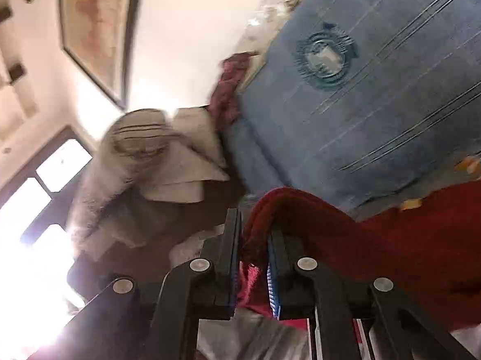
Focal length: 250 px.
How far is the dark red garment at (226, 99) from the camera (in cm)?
95.9
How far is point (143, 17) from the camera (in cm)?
128.0
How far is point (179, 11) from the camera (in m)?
1.122
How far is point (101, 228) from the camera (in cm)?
74.3
